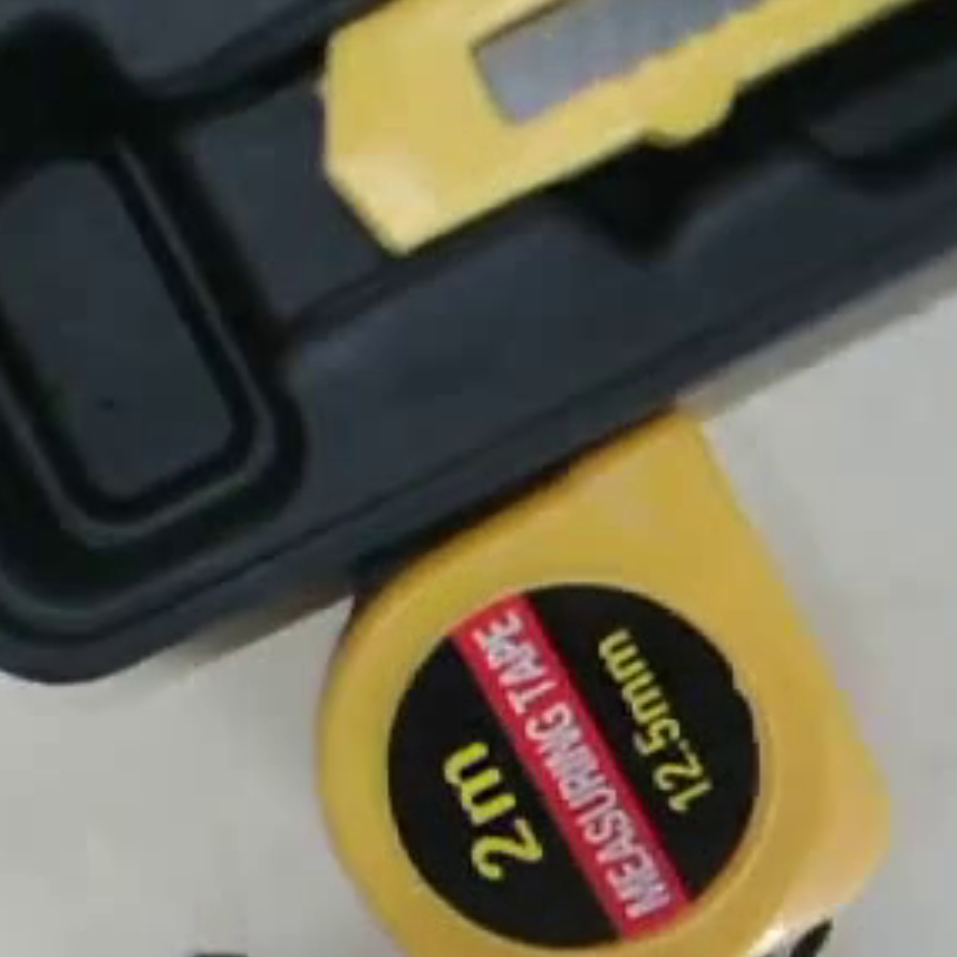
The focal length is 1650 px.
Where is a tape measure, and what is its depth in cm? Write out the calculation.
Location: (597, 777)
Edges: (356, 880), (807, 638)
Apparent span = sqrt((807 - 356)**2 + (880 - 638)**2) = 512 px
Physical span ~ 5.5 cm
Distance from the camera = focal length * physical span / apparent span = 1650 * 5.5 / 512 = 17.7 cm
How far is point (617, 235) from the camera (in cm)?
16.5
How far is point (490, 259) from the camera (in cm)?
16.5
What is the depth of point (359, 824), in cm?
18.0
